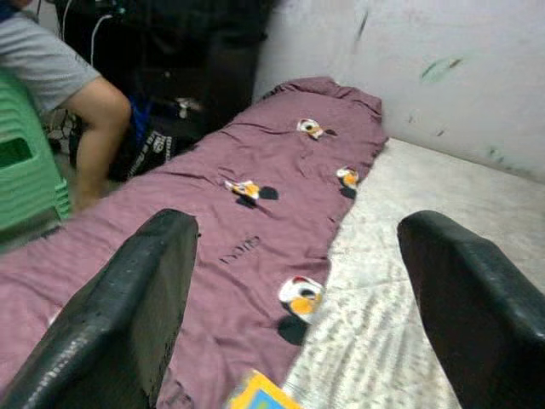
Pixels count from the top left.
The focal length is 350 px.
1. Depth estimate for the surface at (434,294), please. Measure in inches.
3.3 in
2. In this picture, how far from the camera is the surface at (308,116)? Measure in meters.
1.199 m
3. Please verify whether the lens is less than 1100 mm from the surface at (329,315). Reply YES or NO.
YES
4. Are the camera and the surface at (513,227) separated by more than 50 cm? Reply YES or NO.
YES
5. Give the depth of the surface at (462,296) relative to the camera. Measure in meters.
0.071 m
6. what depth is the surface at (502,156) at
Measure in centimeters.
122.4 cm
